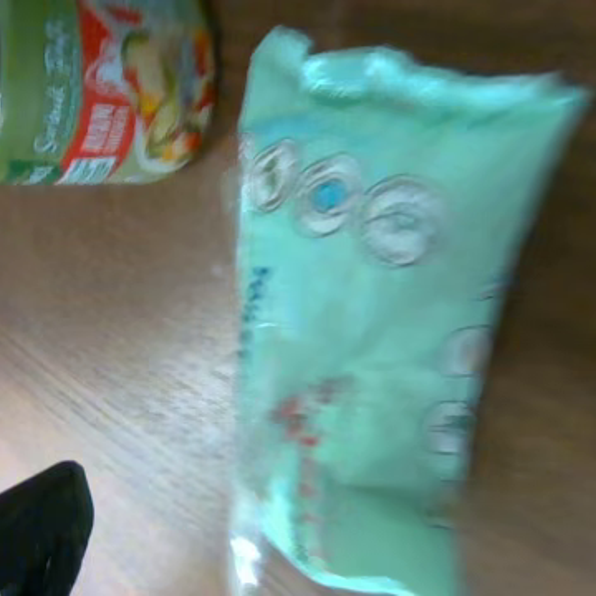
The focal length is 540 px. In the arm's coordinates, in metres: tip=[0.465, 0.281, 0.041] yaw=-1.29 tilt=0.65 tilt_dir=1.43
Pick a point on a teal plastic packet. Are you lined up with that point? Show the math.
Teal plastic packet: at (399, 151)
Spot straight below the gripper: (412, 449)
Error right in the picture ~ -0.001 m
Error up in the picture ~ 0.059 m
Picture right, in the arm's axes = (cos(yaw), sin(yaw)) = (cos(-1.29), sin(-1.29)) = (0.277, -0.961)
Picture up, in the arm's axes = (-sin(yaw), cos(yaw)) = (0.961, 0.277)
Move = error right * picture right + error up * picture up = -0.001 * (0.277, -0.961) + 0.059 * (0.961, 0.277) = (0.056, 0.017) m
Target = tip + move = (0.465, 0.281) + (0.056, 0.017) = (0.521, 0.298) m
Distance to move = sqrt(0.056**2 + 0.017**2) = 0.059 m
Lined up (within 0.02 m)? 0.059 >= 0.02, so no
